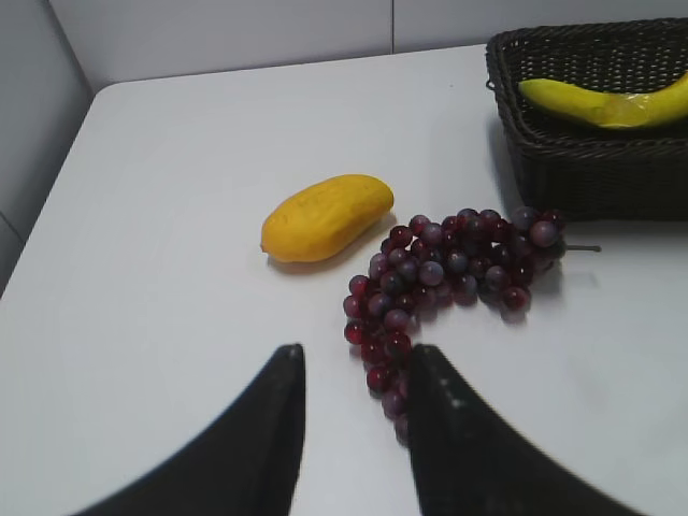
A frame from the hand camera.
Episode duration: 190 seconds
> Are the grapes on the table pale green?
No, they're dark red-purple.
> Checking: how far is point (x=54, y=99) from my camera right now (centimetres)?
~61.3 centimetres
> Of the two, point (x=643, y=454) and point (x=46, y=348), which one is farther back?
point (x=46, y=348)
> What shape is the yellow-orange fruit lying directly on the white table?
A rounded, elongated oval
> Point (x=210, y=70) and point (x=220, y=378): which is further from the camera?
point (x=210, y=70)
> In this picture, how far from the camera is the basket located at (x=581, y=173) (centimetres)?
~41.7 centimetres
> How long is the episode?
190 seconds
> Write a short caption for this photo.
Gripper reaching over fruit on a white table
